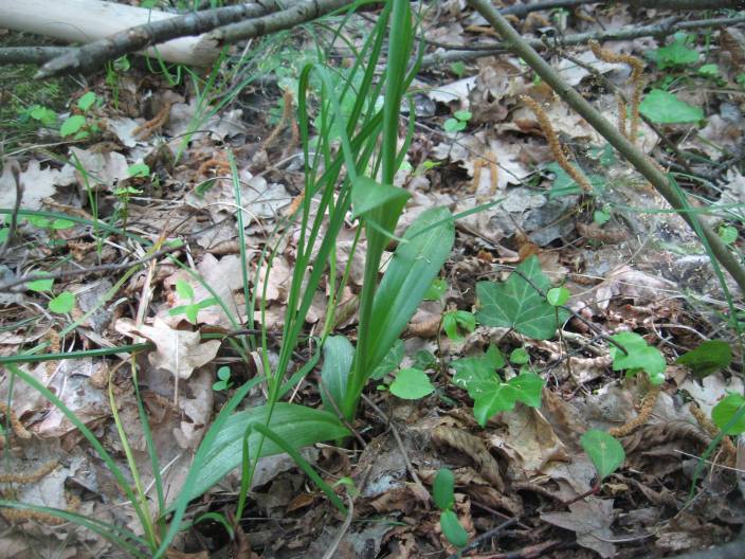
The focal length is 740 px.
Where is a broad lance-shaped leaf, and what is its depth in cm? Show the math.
Position in the image: (410, 277)
Opposite edges: (369, 371), (443, 208)
Size in pixels = sqrt((443 - 369)^2 + (371 - 208)^2) = 179 px
Physical size ≈ 10.6 cm
Distance from the camera = focal length * physical size / size in pixels = 740 * 10.6 / 179 = 43.8 cm
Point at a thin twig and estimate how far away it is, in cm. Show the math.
Position in the image: (397, 443)
Opposite edges: (363, 394), (430, 498)
Size in pixels = sqrt((430 - 363)^2 + (498 - 394)^2) = 124 px
Physical size ≈ 7.5 cm
Distance from the camera = focal length * physical size / size in pixels = 740 * 7.5 / 124 = 44.8 cm
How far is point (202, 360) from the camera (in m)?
0.493
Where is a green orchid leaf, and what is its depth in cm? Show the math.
Position in the image: (279, 424)
Opposite edges: (191, 487), (330, 413)
Size in pixels = sqrt((330 - 191)^2 + (487 - 413)^2) = 157 px
Physical size ≈ 8.9 cm
Distance from the camera = focal length * physical size / size in pixels = 740 * 8.9 / 157 = 41.9 cm
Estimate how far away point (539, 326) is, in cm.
48.3
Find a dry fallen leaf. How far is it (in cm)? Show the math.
Position in the image: (173, 346)
Opposite edges: (116, 324), (211, 360)
Size in pixels = sqrt((211 - 116)^2 + (360 - 324)^2) = 102 px
Physical size ≈ 6.8 cm
Distance from the camera = focal length * physical size / size in pixels = 740 * 6.8 / 102 = 49.3 cm
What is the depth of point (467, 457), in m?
0.447
